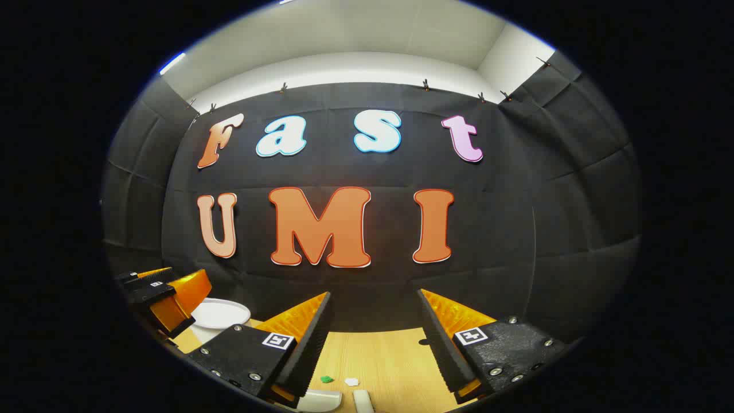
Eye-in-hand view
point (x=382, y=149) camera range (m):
0.57
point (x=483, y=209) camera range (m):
0.60
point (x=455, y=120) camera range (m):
0.61
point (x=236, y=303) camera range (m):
0.35
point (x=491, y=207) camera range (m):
0.60
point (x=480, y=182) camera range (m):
0.60
